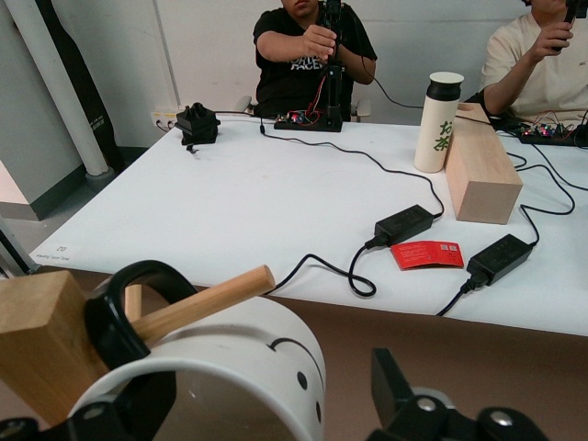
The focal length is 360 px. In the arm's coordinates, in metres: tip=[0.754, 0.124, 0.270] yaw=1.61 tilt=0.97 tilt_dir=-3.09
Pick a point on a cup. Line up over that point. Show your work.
Cup: at (239, 349)
Spot straight below the gripper: (274, 359)
Offset right in the image ≈ -0.010 m
Offset up in the image ≈ -0.016 m, after correcting for the viewing angle (in raw pixels, the point is above the landing spot)
Image right, in the arm's axes = (cos(yaw), sin(yaw)) = (cos(1.61), sin(1.61)) = (-0.039, 0.999)
Image up, in the arm's axes = (-sin(yaw), cos(yaw)) = (-0.999, -0.039)
Move = offset right × image right + offset up × image up = -0.010 × (-0.039, 0.999) + (-0.016) × (-0.999, -0.039) = (0.016, -0.009) m
Target = tip + move = (0.754, 0.124) + (0.016, -0.009) = (0.770, 0.115) m
Distance to move = √(0.016² + (-0.009)²) = 0.018 m
Lined up before moving (within 0.02 m)? 0.018 < 0.02, so yes
